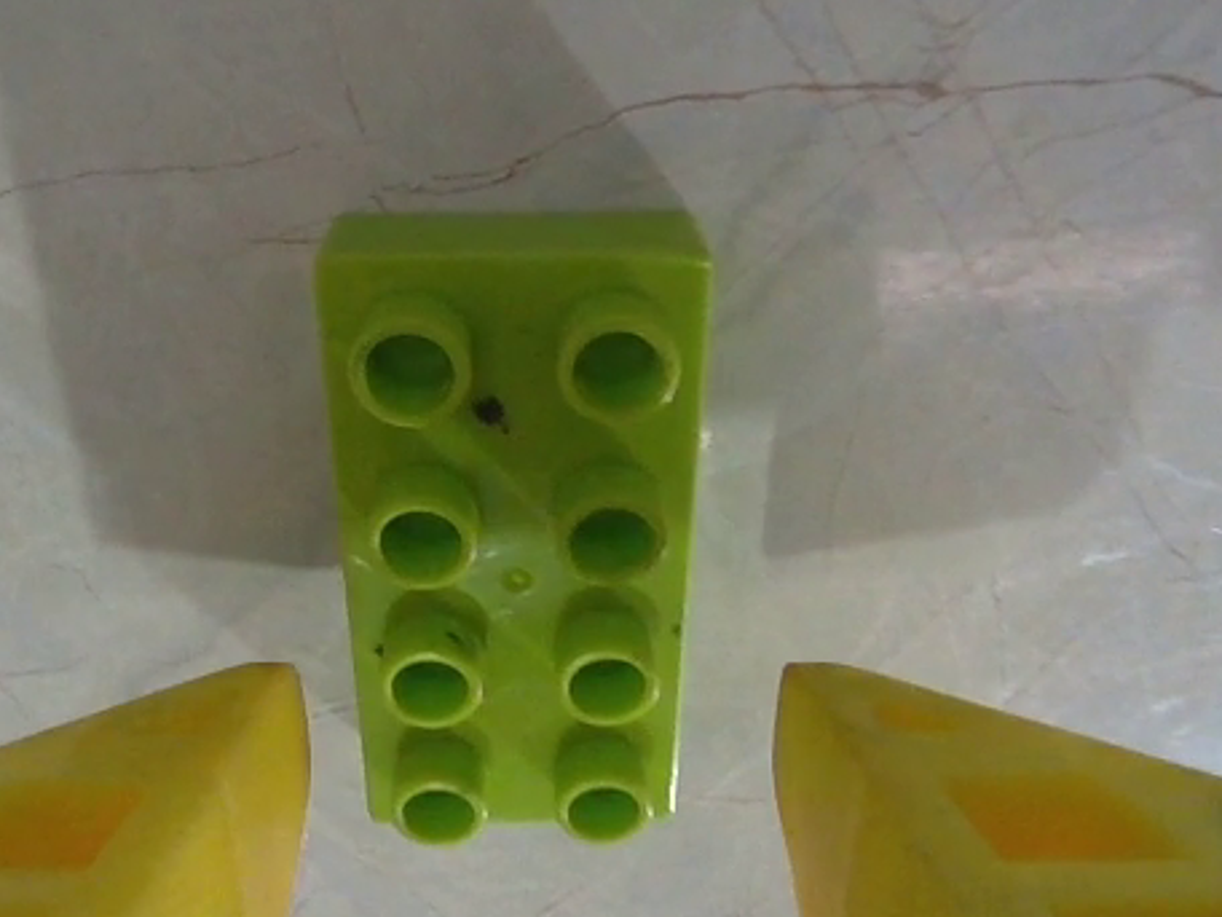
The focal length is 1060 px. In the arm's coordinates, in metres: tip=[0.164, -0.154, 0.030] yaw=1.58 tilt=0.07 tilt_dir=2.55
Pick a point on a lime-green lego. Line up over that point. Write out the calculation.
Lime-green lego: at (513, 357)
Going straight down, the gripper lands at: (537, 684)
Error right in the picture ≈ -0.002 m
Error up in the picture ≈ 0.033 m
Picture right, in the arm's axes = (cos(yaw), sin(yaw)) = (cos(1.58), sin(1.58)) = (-0.009, 1.000)
Picture up, in the arm's axes = (-sin(yaw), cos(yaw)) = (-1.000, -0.009)
Move = error right × picture right + error up × picture up = -0.002 × (-0.009, 1.000) + 0.033 × (-1.000, -0.009) = (-0.033, -0.002) m
Target = tip + move = (0.164, -0.154) + (-0.033, -0.002) = (0.131, -0.156) m
Length of the move = √((-0.033)² + (-0.002)²) = 0.033 m
Already lined up (within 0.02 m)? 0.033 ≥ 0.02, so no
